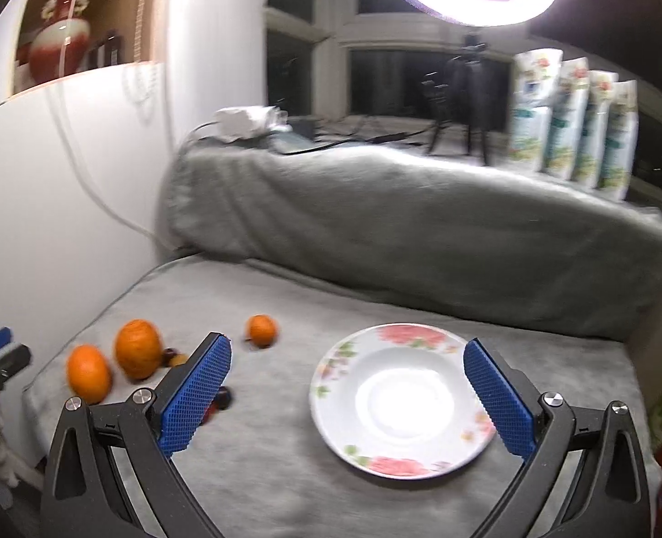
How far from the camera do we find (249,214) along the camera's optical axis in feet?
1.35

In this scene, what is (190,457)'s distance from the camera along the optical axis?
0.656 feet

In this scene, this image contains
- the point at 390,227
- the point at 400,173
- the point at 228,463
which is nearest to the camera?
the point at 228,463

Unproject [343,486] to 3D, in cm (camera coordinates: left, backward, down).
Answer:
(-0.8, -18.5, 18.5)

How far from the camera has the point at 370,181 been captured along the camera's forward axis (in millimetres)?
309

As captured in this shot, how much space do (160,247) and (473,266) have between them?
21.27 inches

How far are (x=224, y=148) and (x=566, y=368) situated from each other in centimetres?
61.8

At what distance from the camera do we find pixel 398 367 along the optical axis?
0.29 m

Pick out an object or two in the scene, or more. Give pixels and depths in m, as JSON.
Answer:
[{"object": "floral plate", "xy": [366, 453], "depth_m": 0.198}]

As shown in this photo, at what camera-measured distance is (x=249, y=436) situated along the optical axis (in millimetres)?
230

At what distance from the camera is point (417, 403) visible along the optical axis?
251 mm

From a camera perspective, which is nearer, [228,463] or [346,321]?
[228,463]

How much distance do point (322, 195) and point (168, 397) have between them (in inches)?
11.82

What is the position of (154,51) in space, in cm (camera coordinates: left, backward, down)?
(33.4, -32.1, -39.3)

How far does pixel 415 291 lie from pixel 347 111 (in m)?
0.93

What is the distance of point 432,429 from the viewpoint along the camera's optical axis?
0.22m

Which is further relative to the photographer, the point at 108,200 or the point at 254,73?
the point at 254,73

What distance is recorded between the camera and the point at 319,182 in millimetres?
332
